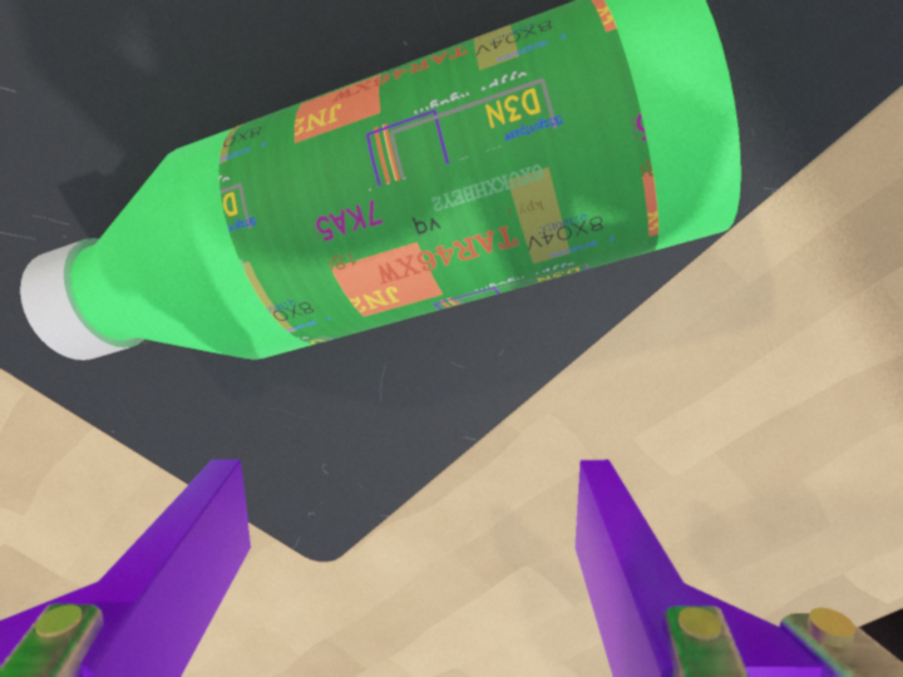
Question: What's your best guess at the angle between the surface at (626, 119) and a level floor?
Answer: 15 deg

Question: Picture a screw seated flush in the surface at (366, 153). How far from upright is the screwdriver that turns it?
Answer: 35 deg

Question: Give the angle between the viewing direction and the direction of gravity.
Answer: 29 deg

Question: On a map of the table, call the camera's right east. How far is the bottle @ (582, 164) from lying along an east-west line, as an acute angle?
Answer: 19 deg

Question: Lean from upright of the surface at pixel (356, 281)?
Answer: 75 deg

